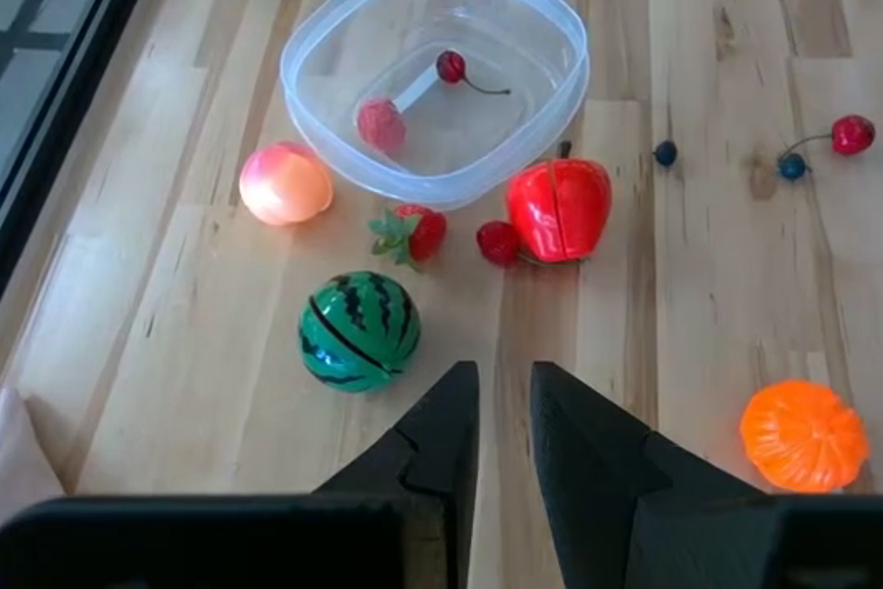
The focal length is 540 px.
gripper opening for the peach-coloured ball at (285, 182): 0.053 m
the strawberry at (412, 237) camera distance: 0.305 m
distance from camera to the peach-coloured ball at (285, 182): 0.310 m
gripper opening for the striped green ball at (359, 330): 0.060 m
